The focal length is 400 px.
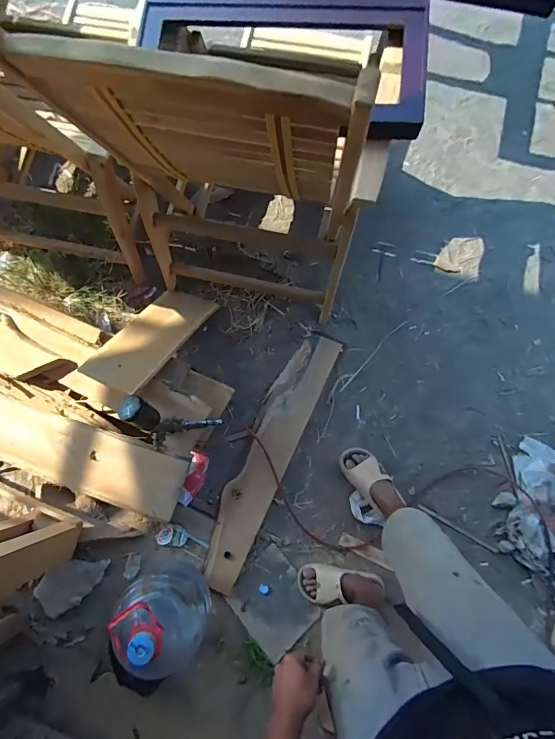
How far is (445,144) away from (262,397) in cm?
118.4

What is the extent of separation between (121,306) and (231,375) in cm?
47.9

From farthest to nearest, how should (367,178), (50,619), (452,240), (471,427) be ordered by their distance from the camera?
(452,240), (471,427), (50,619), (367,178)

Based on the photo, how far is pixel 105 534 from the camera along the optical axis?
121.8cm

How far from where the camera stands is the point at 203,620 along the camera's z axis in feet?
3.229

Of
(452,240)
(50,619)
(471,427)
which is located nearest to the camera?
(50,619)

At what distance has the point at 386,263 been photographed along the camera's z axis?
58.26 inches

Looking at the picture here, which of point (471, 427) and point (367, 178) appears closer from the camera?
point (367, 178)

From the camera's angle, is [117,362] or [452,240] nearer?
[117,362]

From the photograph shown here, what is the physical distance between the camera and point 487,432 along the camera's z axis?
1353mm

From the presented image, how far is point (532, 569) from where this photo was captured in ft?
4.019

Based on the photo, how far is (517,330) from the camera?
1.385 m

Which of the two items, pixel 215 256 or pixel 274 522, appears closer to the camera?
pixel 274 522

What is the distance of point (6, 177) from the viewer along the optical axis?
1.356 metres

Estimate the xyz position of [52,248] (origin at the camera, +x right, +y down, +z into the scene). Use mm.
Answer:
(-786, -420, 1357)

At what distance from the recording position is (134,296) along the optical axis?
1447 millimetres

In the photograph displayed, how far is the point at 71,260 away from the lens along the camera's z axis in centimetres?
139.2

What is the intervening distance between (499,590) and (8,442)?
1.585 meters

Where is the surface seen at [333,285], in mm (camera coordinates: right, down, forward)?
(168, -258, 1252)

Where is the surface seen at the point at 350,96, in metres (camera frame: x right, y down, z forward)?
(0.089, -0.341, 0.513)

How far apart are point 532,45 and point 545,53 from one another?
2.32 inches

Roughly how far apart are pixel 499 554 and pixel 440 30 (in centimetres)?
199.3

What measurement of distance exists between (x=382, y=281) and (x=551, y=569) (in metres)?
1.032
